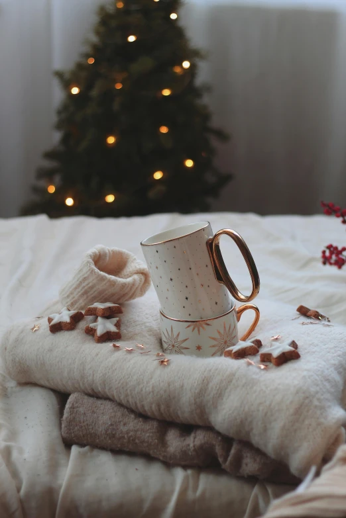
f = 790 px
the brown gingerbread cookie at x=281, y=353 vs the mug with snowflake pattern at x=205, y=333 (larger): the mug with snowflake pattern
measured depth of the beige folded blanket at x=163, y=440: 92.6 cm
